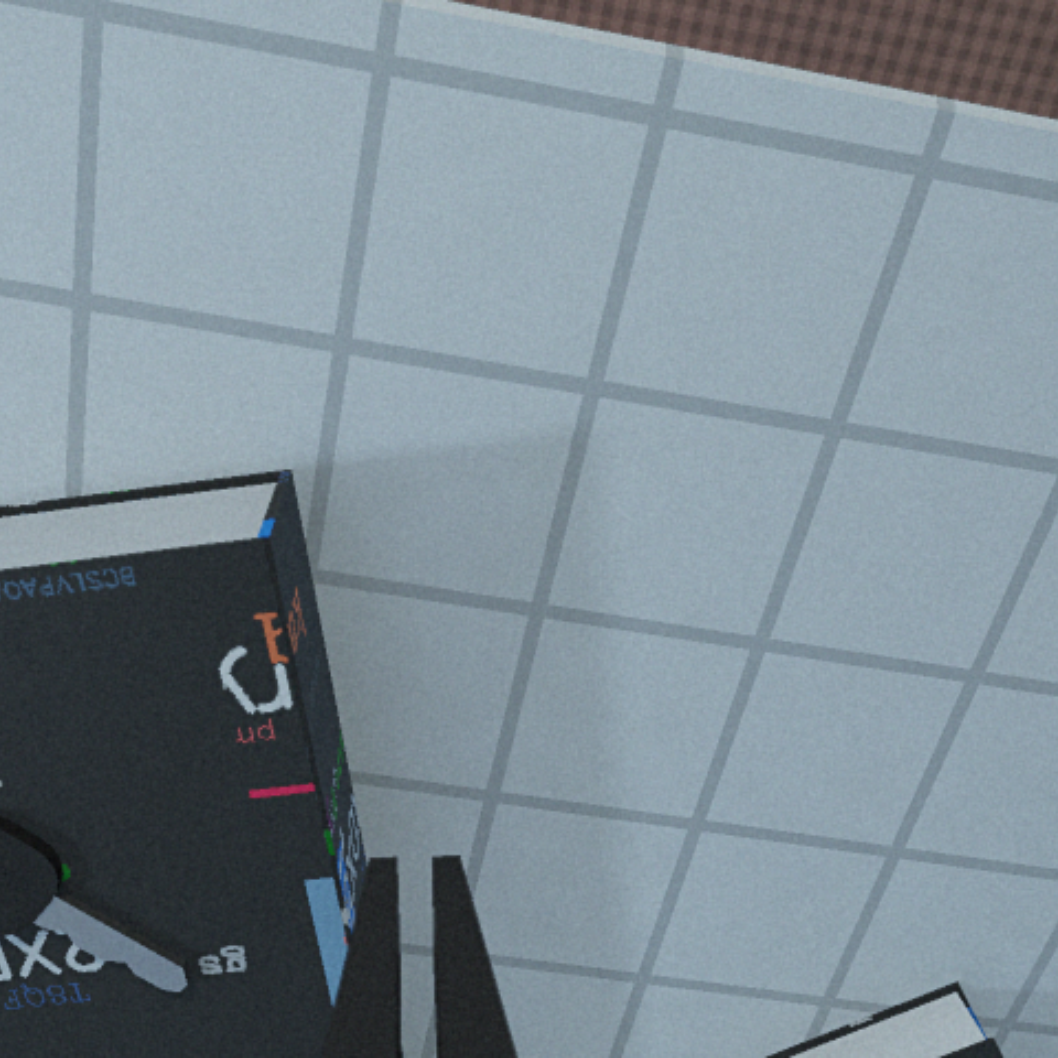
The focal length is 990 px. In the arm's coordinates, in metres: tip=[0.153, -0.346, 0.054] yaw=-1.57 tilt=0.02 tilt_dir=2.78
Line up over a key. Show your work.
Key: pixel (25, 893)
Where the gripper would land: (413, 575)
Error right in the image ≈ -0.072 m
Error up in the image ≈ -0.047 m
Image right, in the arm's axes = (cos(yaw), sin(yaw)) = (cos(-1.57), sin(-1.57)) = (0.001, -1.000)
Image up, in the arm's axes = (-sin(yaw), cos(yaw)) = (1.000, 0.001)
Move = error right · image right + error up · image up = -0.072 · (0.001, -1.000) + (-0.047) · (1.000, 0.001) = (-0.047, 0.072) m
Target = tip + move = (0.153, -0.346) + (-0.047, 0.072) = (0.106, -0.274) m
Length of the move = √((-0.047)² + 0.072²) = 0.086 m
Lined up before moving (within 0.02 m)? 0.086 ≥ 0.02, so no
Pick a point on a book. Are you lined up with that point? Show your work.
Book: pixel (16, 706)
Where the gripper would land: (413, 575)
Error right in the image ≈ -0.068 m
Error up in the image ≈ -0.008 m
Image right, in the arm's axes = (cos(yaw), sin(yaw)) = (cos(-1.57), sin(-1.57)) = (0.001, -1.000)
Image up, in the arm's axes = (-sin(yaw), cos(yaw)) = (1.000, 0.001)
Move = error right · image right + error up · image up = -0.068 · (0.001, -1.000) + (-0.008) · (1.000, 0.001) = (-0.008, 0.068) m
Target = tip + move = (0.153, -0.346) + (-0.008, 0.068) = (0.145, -0.278) m
Length of the move = √((-0.008)² + 0.068²) = 0.068 m
Lined up (within 0.02 m)? 0.068 ≥ 0.02, so no
